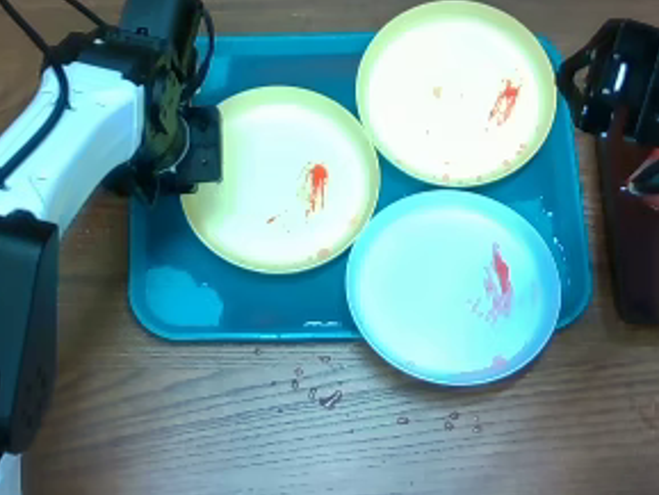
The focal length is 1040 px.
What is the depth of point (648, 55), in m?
0.592
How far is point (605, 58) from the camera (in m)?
0.600
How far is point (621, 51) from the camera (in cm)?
60.2
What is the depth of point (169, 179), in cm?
85.6
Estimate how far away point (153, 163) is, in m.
0.813
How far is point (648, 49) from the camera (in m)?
0.592
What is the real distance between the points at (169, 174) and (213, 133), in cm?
5.1
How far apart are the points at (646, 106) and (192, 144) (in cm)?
38.5
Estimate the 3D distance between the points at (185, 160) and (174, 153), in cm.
3.2
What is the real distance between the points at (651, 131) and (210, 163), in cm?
37.0
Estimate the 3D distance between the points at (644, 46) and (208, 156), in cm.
37.2
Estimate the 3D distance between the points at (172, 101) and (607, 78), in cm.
28.9
